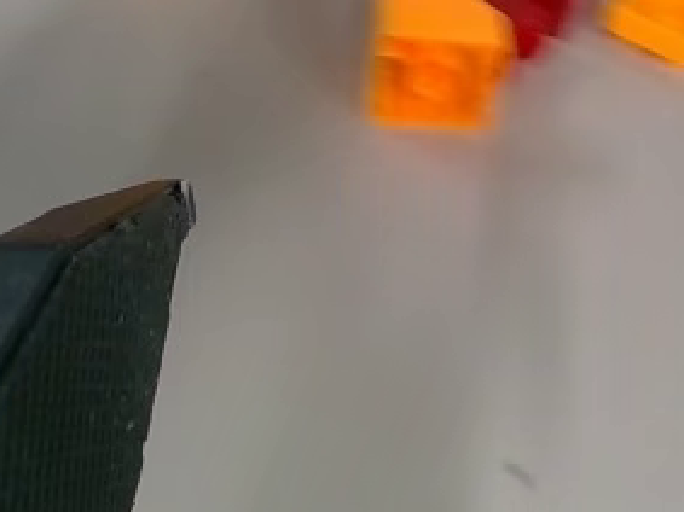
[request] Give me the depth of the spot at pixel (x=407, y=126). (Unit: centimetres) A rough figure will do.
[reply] 25 centimetres
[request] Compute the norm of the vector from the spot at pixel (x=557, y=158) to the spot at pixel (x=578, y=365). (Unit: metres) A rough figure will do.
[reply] 0.06 metres
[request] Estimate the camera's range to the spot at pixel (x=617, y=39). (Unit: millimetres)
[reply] 280 millimetres
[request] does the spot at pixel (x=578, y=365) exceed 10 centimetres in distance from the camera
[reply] yes
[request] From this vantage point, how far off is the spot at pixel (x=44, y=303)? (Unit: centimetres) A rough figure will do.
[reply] 7 centimetres
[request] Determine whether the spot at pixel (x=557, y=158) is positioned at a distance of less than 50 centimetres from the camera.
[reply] yes
